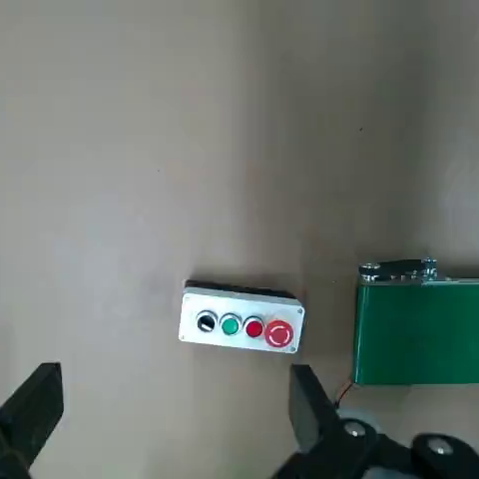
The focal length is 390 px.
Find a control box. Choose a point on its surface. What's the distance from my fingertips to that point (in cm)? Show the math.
Where the fingertips would meet: pixel (178, 370), depth ≈ 15.6 cm
Control box: pixel (232, 316), depth ≈ 53.1 cm
Ahead = object depth − fingertip depth = 53.1 − 15.6 = 37.5 cm
Right of the fingertips ≈ 5.3 cm
Down from the fingertips ≈ 4.8 cm
Total distance = √(ahead² + right² + down²) = √(37.5² + 5.3² + 4.8²) = 38.2 cm
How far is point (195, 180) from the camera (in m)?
0.57
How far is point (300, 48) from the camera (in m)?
0.54
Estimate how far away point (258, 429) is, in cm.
64.5
